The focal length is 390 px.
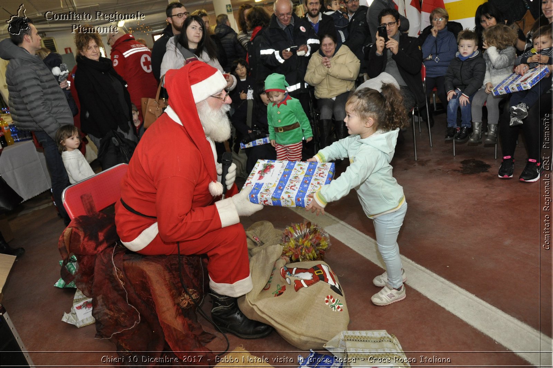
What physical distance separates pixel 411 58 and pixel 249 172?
2.39 metres

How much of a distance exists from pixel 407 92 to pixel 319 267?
2891mm

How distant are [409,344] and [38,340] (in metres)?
2.49

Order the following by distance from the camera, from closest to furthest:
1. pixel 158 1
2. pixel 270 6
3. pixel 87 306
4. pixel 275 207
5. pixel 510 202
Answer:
pixel 87 306 → pixel 510 202 → pixel 275 207 → pixel 158 1 → pixel 270 6

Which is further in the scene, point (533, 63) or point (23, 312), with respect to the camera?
point (533, 63)

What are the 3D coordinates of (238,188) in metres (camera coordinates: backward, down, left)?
(-4.77, 0.05, 0.47)

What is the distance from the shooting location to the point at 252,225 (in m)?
3.33

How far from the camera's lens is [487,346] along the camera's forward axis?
2.04m

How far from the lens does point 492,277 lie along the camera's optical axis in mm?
2535

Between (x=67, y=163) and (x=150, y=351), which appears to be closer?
(x=150, y=351)

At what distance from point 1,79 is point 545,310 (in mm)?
15871

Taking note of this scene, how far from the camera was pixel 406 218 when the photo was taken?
3.44 meters

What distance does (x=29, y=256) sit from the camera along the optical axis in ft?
13.2

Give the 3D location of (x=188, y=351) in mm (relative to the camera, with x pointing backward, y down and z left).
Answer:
(-2230, 965, 504)

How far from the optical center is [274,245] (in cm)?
270

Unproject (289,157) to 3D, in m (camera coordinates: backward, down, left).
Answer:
(-4.49, -0.30, -0.15)

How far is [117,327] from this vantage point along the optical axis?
234cm

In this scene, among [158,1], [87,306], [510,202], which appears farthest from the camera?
[158,1]

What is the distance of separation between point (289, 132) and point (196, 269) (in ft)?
7.56

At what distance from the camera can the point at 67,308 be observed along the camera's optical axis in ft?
10.1

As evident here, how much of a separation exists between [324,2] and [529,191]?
4214mm

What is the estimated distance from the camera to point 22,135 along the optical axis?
5883 mm
